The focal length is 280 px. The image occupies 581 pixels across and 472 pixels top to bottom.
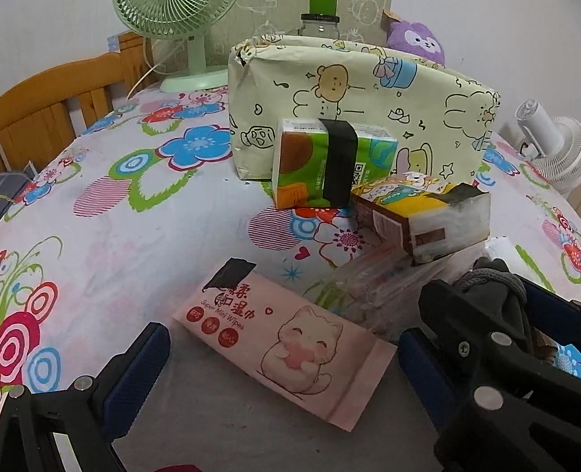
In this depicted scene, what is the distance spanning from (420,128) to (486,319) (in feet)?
0.468

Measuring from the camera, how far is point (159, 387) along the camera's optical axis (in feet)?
0.309

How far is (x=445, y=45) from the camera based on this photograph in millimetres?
502

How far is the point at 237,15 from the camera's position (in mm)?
469

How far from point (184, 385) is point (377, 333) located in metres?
0.086

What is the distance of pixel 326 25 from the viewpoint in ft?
1.294

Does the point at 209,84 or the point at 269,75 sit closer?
the point at 269,75

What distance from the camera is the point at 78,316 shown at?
0.112 m

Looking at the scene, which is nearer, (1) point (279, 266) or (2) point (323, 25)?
(1) point (279, 266)

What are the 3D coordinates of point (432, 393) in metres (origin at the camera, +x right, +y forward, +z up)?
(0.045, 0.068, -0.049)

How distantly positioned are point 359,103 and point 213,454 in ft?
0.646

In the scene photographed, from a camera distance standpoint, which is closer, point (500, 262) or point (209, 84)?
point (500, 262)

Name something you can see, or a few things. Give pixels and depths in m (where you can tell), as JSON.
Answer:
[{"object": "green desk fan", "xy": [176, 9]}, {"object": "dark grey drawstring pouch", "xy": [499, 292], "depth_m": 0.085}, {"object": "yellow tissue pack", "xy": [422, 212], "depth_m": 0.102}, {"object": "pale yellow cartoon-print storage box", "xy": [369, 109], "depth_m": 0.158}, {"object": "green tissue pack", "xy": [324, 167], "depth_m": 0.158}]

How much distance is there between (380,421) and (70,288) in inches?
7.00

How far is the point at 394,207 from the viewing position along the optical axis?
0.116m

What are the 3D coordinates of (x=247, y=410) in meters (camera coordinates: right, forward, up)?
(-0.017, 0.092, -0.068)

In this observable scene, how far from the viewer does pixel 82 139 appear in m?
0.288

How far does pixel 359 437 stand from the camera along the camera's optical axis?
0.275ft
